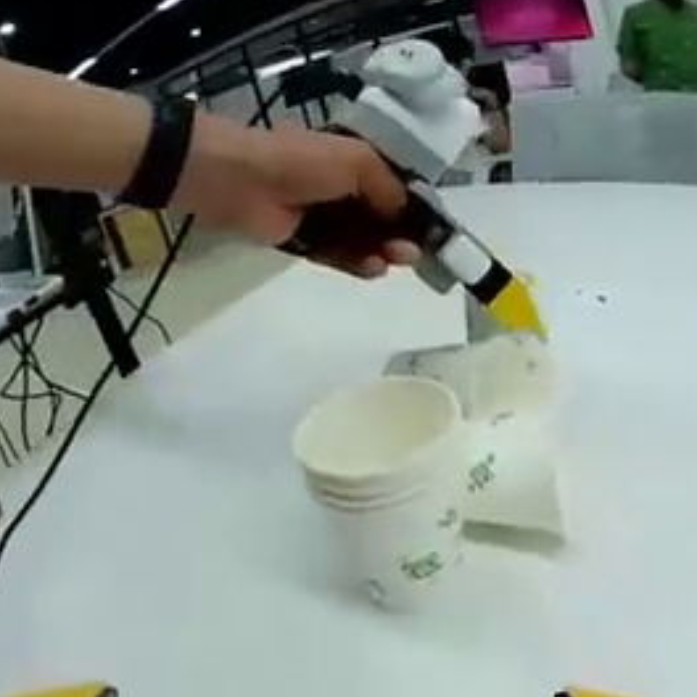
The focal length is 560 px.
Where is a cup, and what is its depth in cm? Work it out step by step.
Location: (376, 450)
Opposite edges: (355, 387), (447, 577)
Apparent size = sqrt((447 - 355)**2 + (577 - 387)**2) = 211 px
Real size ~ 10.3 cm
Depth = focal length * real size / apparent size = 560 * 10.3 / 211 = 27.3 cm
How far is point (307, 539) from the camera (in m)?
0.34
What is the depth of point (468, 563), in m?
0.29
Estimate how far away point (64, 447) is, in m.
0.54
